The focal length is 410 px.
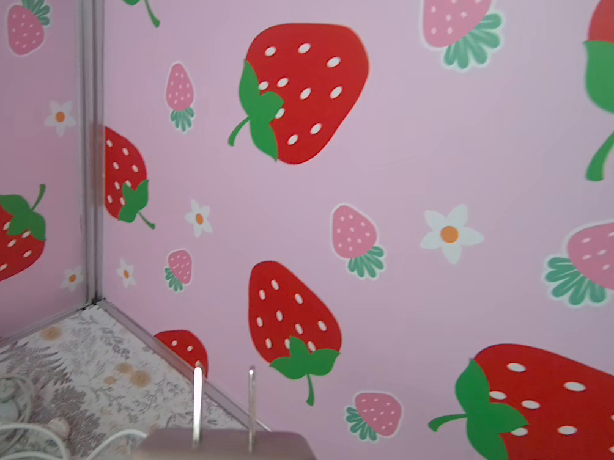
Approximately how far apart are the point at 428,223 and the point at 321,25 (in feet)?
0.840

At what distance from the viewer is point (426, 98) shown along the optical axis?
19.48 inches

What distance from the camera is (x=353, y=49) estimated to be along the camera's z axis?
1.706 ft

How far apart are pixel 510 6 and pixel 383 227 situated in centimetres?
23.5

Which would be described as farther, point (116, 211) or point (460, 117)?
point (116, 211)

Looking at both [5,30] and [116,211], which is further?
[116,211]

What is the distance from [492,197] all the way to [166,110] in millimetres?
497

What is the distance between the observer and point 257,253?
65.3 centimetres

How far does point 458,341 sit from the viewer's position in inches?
20.91

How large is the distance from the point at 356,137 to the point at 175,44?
329 mm

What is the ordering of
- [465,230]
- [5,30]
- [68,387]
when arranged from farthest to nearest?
[68,387]
[5,30]
[465,230]

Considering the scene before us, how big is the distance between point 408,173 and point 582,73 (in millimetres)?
165

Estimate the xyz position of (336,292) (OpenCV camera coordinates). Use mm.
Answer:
(36, 84, 599)

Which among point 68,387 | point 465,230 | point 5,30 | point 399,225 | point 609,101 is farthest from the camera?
point 68,387

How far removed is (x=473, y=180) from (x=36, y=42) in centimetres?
67.9

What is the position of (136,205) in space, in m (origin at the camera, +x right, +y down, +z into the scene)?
(-0.339, -0.046, 0.768)

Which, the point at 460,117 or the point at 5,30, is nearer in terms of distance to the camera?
the point at 460,117

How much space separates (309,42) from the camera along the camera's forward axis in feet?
1.780

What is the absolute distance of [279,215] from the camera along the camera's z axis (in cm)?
61.7

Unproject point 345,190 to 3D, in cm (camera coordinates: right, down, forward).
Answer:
(4.4, -4.6, 56.2)

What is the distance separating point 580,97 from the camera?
1.436ft

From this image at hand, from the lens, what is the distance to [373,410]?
607mm

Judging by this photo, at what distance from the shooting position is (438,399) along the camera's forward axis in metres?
0.557
